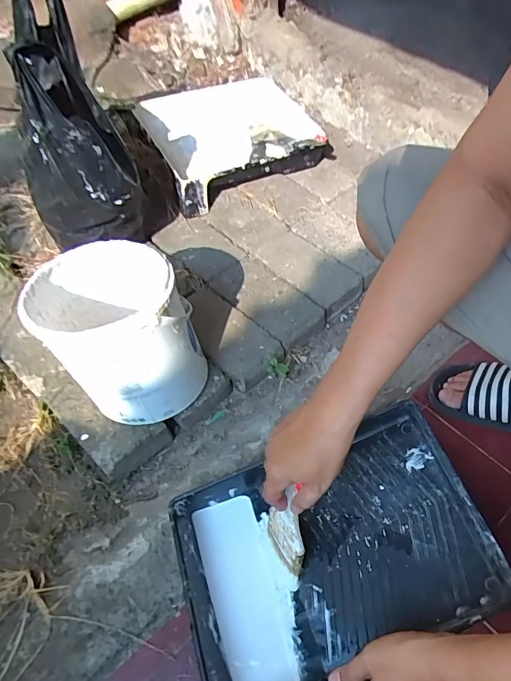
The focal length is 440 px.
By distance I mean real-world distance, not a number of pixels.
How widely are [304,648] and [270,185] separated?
0.906m

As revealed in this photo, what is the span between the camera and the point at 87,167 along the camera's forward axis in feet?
2.618

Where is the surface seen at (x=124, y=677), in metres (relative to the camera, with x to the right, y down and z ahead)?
(-0.153, 0.413, 0.512)

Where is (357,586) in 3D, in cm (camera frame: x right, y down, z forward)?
(12.3, 29.9, 47.0)

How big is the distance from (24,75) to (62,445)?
1.675ft

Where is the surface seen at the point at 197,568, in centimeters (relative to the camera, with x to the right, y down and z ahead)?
(-6.7, 29.2, 53.4)

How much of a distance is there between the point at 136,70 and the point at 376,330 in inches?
48.45

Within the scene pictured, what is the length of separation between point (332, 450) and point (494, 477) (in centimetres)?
37.8

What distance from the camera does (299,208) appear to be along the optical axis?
999 millimetres

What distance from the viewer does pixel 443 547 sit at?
45.2 cm

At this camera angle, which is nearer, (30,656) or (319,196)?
(30,656)

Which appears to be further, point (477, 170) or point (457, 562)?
point (457, 562)

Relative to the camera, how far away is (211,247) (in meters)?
0.954

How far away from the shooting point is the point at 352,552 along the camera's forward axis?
0.495 metres

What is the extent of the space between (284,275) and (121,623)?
621 mm

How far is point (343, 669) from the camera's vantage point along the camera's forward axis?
38.6cm

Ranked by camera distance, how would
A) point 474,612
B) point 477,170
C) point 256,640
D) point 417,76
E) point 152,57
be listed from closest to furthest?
point 477,170 → point 474,612 → point 256,640 → point 417,76 → point 152,57

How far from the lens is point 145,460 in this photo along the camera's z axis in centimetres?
70.4

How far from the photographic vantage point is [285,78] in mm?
1255

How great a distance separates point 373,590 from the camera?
1.505ft

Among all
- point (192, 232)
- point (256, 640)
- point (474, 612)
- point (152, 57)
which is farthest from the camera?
point (152, 57)

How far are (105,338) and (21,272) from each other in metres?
0.469

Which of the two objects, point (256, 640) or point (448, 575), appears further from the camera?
point (256, 640)
